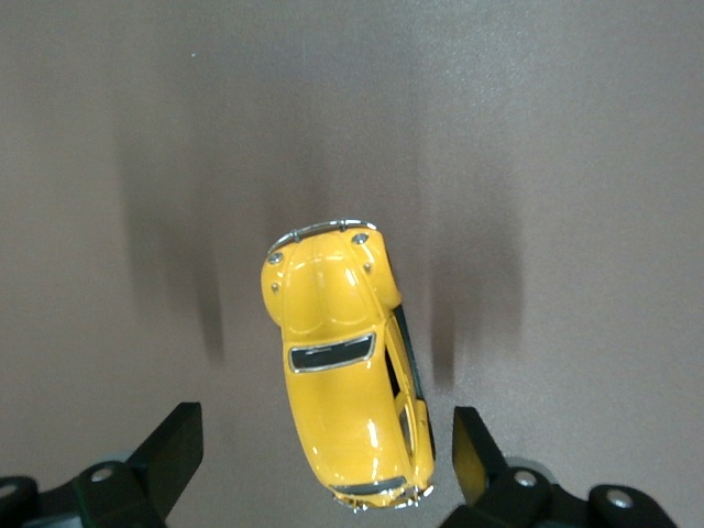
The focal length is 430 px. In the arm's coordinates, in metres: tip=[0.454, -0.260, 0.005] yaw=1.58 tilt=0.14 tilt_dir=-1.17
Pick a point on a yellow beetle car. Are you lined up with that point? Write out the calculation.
Yellow beetle car: pixel (349, 369)
Where the gripper would land: (328, 429)
Offset right in the image ≈ 0.011 m
Offset up in the image ≈ 0.033 m
Image right, in the arm's axes = (cos(yaw), sin(yaw)) = (cos(1.58), sin(1.58)) = (-0.009, 1.000)
Image up, in the arm's axes = (-sin(yaw), cos(yaw)) = (-1.000, -0.009)
Move = offset right × image right + offset up × image up = 0.011 × (-0.009, 1.000) + 0.033 × (-1.000, -0.009) = (-0.033, 0.011) m
Goal = tip + move = (0.454, -0.260) + (-0.033, 0.011) = (0.421, -0.249) m
Distance to move = √((-0.033)² + 0.011²) = 0.035 m
Lined up (within 0.02 m)? 0.035 ≥ 0.02, so no
